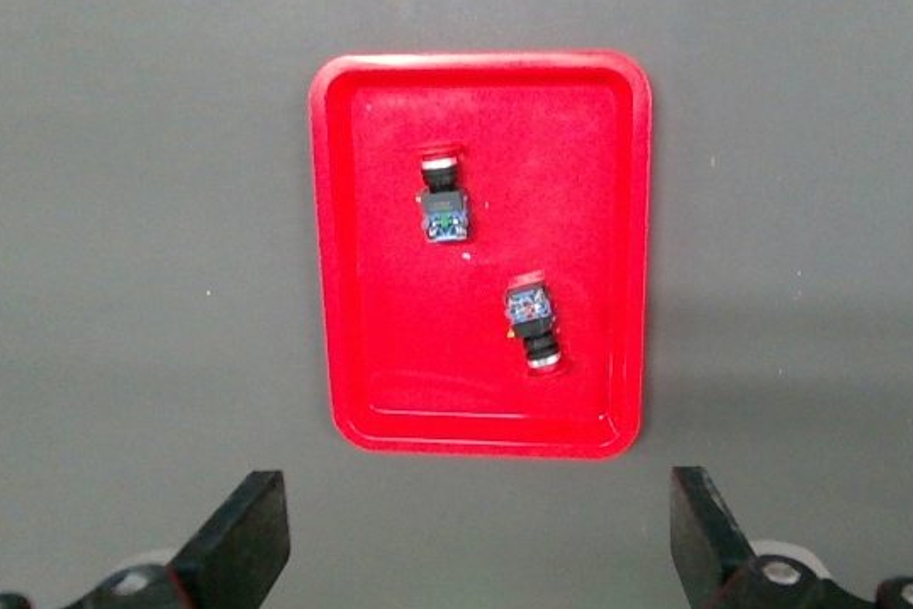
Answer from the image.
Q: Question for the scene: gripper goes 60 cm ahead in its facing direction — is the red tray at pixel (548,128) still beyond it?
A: no
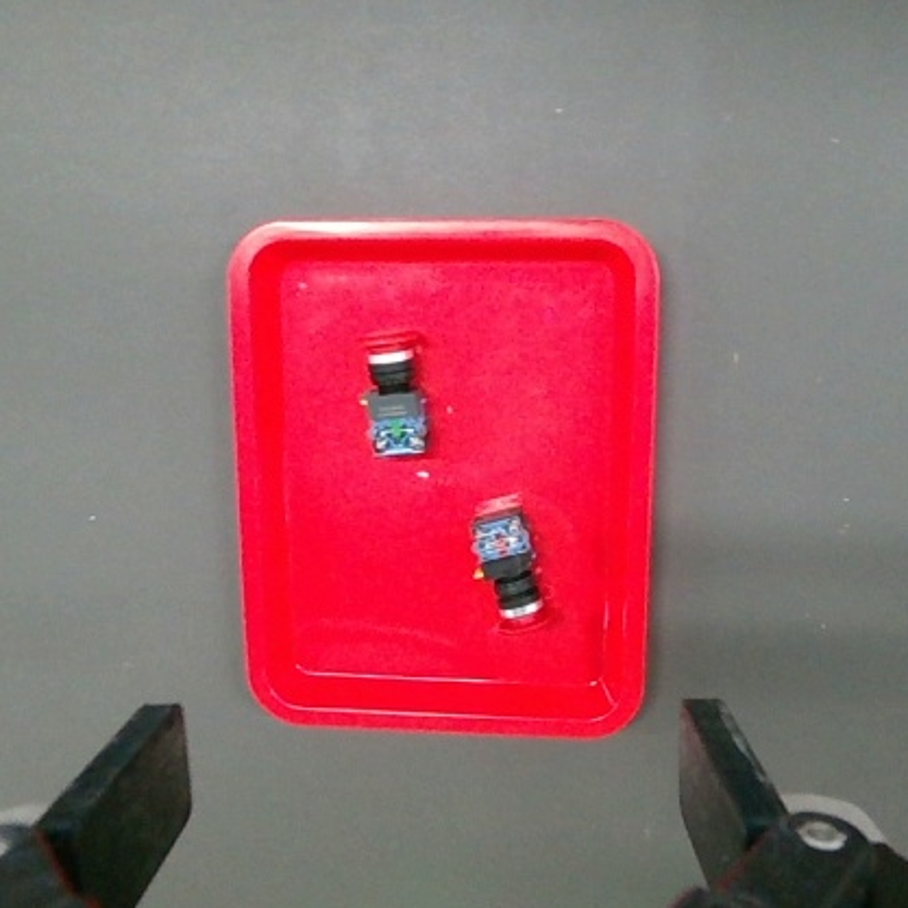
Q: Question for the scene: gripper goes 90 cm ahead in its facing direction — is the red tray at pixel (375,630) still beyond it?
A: no
